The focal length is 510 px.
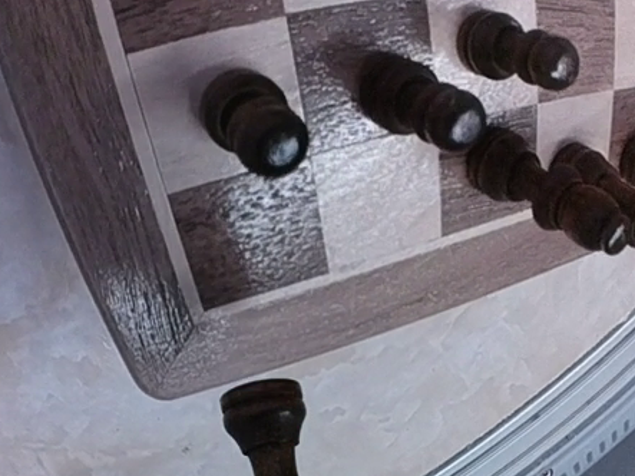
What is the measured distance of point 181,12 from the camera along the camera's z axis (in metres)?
0.084

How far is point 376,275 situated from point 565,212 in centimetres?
5.0

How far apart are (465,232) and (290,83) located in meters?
0.062

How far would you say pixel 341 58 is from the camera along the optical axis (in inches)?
3.84

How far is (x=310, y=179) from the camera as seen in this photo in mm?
108

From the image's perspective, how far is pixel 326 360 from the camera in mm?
167

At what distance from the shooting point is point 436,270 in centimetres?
13.2

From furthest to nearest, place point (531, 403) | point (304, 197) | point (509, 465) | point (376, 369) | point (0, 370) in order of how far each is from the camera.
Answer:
point (509, 465)
point (531, 403)
point (376, 369)
point (0, 370)
point (304, 197)

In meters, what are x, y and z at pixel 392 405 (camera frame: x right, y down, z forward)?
(0.030, 0.065, 0.190)

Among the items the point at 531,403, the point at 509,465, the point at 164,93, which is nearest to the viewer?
the point at 164,93

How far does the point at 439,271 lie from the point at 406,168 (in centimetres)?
3.3

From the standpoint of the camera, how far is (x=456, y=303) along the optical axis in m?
0.141

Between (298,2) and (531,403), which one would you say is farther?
(531,403)

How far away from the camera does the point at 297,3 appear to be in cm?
9.0

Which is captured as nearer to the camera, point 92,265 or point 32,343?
point 92,265

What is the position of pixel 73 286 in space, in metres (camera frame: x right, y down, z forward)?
(-0.066, 0.013, 0.127)

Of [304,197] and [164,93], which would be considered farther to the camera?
[304,197]

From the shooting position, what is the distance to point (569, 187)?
95 mm

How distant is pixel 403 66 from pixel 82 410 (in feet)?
0.456

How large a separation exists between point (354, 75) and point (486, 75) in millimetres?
29

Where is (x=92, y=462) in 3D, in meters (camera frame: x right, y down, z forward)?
(-0.080, 0.080, 0.157)

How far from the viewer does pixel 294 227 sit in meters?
0.112

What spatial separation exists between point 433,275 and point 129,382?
9.7 centimetres
